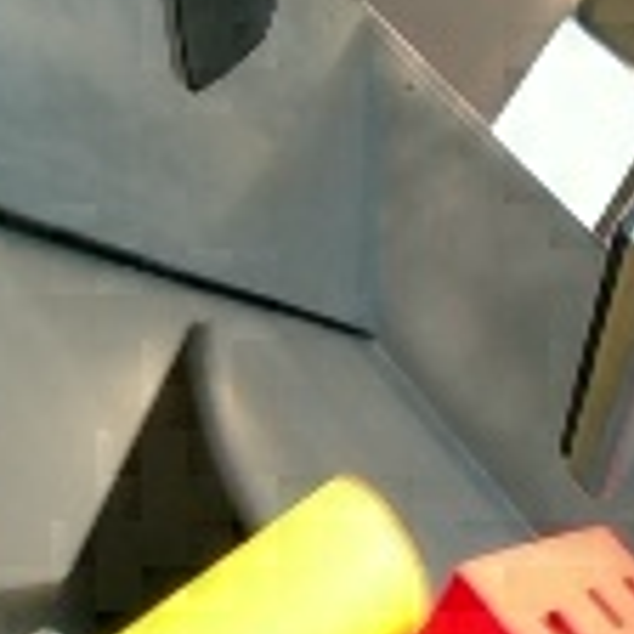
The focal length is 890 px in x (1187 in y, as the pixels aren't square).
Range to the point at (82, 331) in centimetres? about 37.4 centimetres
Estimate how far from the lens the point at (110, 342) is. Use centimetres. about 38.2 centimetres
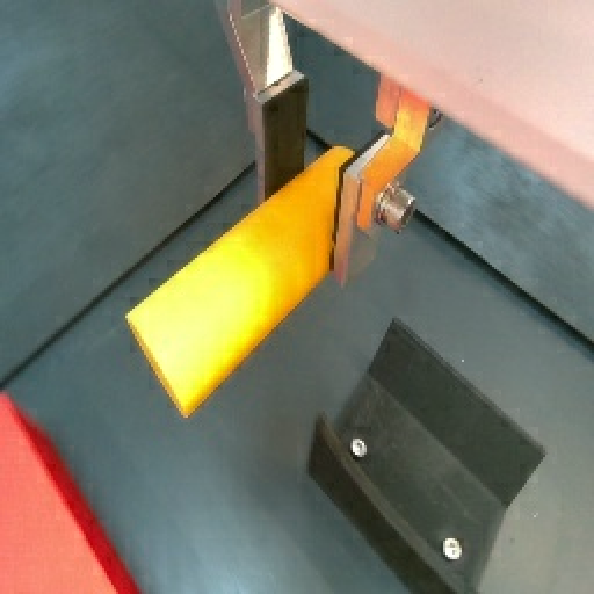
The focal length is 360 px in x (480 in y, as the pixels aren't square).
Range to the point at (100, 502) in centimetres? about 25.2 centimetres
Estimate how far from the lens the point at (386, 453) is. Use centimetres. about 26.6 centimetres
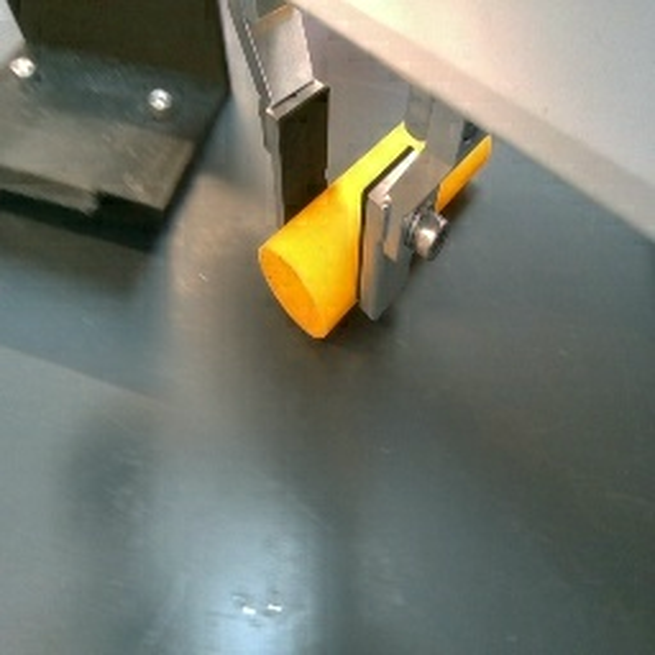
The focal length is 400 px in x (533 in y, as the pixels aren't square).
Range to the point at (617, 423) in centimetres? about 13.3 centimetres
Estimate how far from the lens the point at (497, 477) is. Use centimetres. about 12.5 centimetres
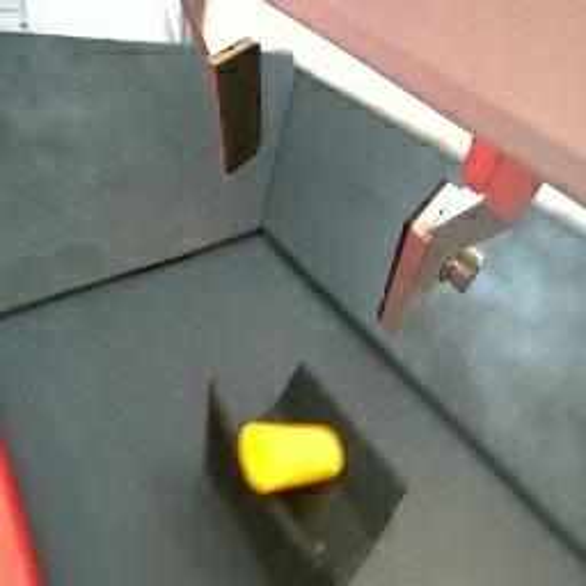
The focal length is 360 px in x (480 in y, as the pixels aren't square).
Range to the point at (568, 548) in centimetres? about 31.0 centimetres
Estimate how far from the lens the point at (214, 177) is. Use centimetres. about 48.7 centimetres
